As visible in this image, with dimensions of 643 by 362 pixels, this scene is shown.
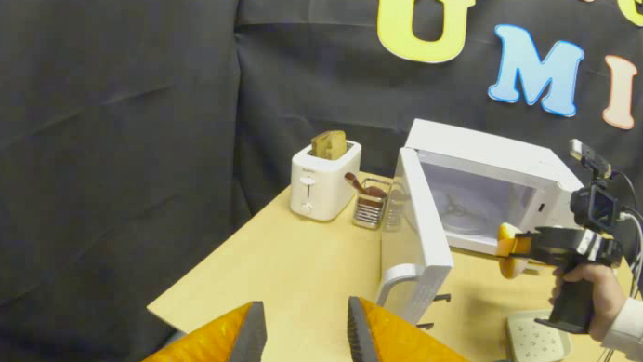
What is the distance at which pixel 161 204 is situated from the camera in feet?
2.762

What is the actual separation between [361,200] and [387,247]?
19.2 cm

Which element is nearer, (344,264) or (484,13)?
(344,264)

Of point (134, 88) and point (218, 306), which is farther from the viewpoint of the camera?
point (134, 88)

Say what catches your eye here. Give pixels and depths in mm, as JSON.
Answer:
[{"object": "small rack", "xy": [371, 203], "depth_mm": 745}, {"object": "toaster", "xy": [324, 181], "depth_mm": 722}, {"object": "table", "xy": [289, 275], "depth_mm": 586}, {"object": "handle", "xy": [395, 278], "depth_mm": 323}, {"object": "microwave oven", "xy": [488, 186], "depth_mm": 734}]

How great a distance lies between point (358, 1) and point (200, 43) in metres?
0.553

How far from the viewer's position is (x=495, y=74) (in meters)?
0.846

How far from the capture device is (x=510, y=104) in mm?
877

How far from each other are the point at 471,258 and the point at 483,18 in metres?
0.867

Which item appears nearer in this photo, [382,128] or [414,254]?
[414,254]

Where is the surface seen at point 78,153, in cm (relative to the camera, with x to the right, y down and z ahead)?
(-58.6, -7.7, 53.8)

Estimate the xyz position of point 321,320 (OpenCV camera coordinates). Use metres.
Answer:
(0.003, 0.286, 0.483)

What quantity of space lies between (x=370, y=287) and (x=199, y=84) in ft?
2.742

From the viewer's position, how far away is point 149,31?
615mm

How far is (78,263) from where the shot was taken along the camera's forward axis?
22.30 inches

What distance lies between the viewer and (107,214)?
0.652 meters

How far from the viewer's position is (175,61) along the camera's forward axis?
0.743 meters

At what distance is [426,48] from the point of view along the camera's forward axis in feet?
2.864
